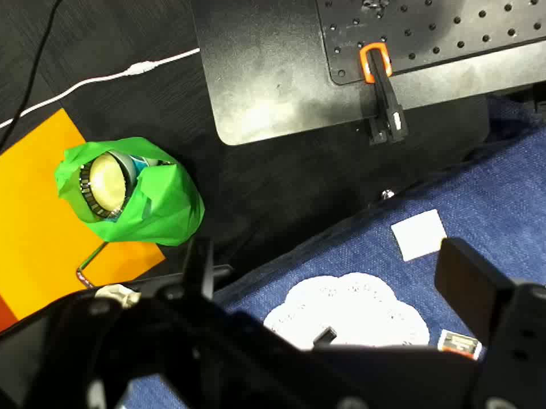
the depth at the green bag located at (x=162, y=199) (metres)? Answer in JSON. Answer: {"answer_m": 1.054}
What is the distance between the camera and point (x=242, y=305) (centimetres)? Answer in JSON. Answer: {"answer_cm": 62.5}
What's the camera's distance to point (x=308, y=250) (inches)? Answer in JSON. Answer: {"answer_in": 25.3}
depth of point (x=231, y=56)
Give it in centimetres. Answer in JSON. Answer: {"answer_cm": 48.6}
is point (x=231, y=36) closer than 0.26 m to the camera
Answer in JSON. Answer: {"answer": false}
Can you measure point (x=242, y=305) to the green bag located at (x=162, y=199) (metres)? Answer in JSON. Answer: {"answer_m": 0.517}
